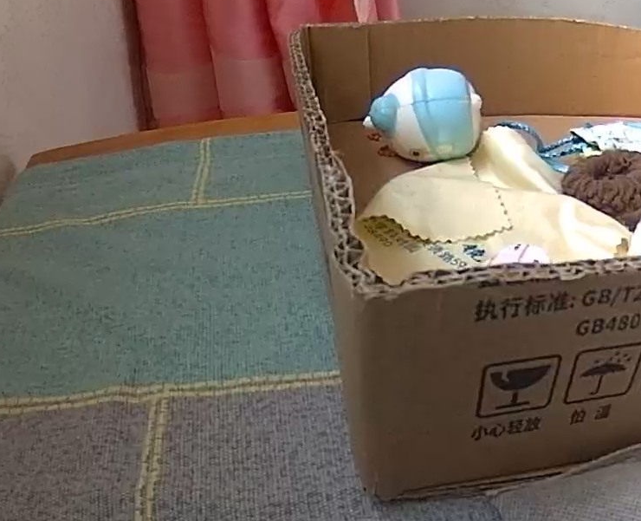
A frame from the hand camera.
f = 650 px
Prompt: In this picture, how far from the camera is the surface at [70, 1] (cm)? Return JSON.
Response: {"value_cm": 51.6}

Prompt: depth from camera for the surface at [95, 423]
Use cm. Return JSON.
Response: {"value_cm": 20.6}

Prompt: Depth-wise, the surface at [490, 402] or the surface at [529, 81]: which comes first? Return JSON.
Response: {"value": "surface at [490, 402]"}

Prompt: Estimate how far the surface at [516, 62] lies from the surface at [70, 1] in the physical scene. Use cm. Return JSON.
Response: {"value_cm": 38.6}

Prompt: What depth would a depth sensor at the camera report for the surface at [559, 285] (cm)? Return JSON.
Response: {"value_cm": 13.1}

Prompt: how far away is the surface at [516, 62] from the camera in this shot
Use cm. Return JSON.
Response: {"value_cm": 35.5}

Prompt: Estimate how far from the lens the surface at [361, 186] is. Use cm. Return JSON.
Response: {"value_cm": 29.3}

Prompt: Roughly how far is the surface at [361, 186] from the surface at [490, 402] in the actual scene (cm)? Return JSON.
Response: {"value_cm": 15.9}

